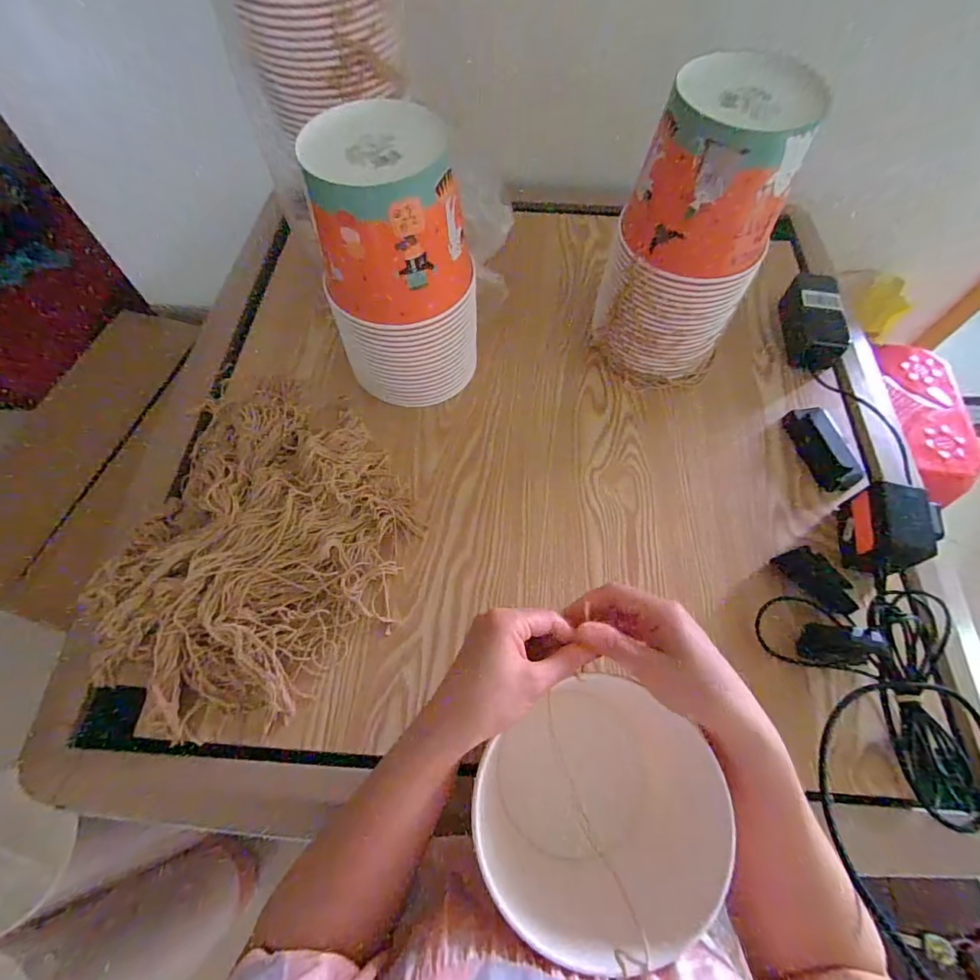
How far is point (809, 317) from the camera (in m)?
0.613
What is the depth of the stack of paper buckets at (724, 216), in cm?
52.9
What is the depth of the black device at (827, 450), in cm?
56.8
